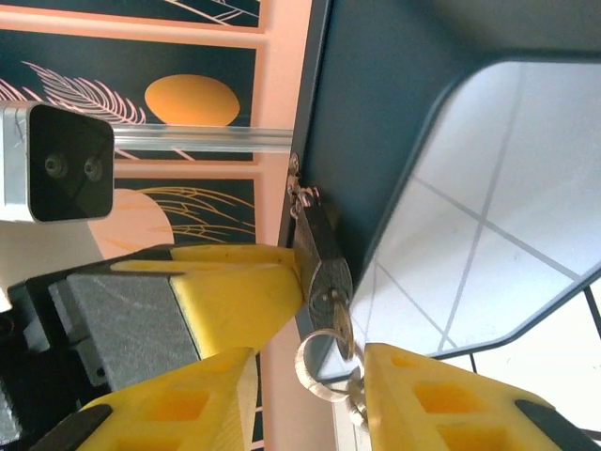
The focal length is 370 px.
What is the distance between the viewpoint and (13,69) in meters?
0.613

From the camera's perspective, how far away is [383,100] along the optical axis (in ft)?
0.308

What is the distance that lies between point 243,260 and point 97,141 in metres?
0.082

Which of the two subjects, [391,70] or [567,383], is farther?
[567,383]

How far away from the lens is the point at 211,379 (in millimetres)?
73

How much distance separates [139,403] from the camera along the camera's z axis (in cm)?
6.6

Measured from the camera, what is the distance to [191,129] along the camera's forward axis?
793mm

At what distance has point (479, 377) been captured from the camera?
0.230 ft

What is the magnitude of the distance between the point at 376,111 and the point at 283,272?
0.061 metres

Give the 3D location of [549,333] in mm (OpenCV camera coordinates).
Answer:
(129, 53, 189)

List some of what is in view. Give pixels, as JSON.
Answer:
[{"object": "small silvery key", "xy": [340, 329]}]

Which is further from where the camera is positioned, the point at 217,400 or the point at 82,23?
the point at 82,23

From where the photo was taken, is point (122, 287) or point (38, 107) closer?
point (122, 287)

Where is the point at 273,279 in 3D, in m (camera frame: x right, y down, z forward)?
(-0.009, 0.017, 0.124)

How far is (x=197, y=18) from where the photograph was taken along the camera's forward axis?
55.5cm

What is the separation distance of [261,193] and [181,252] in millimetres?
648

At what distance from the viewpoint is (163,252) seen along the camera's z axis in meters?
0.163

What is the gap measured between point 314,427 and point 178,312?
625 mm
